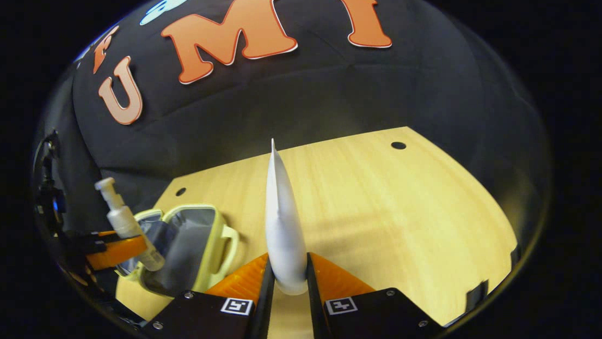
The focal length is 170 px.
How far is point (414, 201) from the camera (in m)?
0.32
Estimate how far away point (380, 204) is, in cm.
34.6
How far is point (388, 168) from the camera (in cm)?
43.0
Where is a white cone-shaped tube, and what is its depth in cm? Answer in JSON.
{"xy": [283, 229], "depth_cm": 9.7}
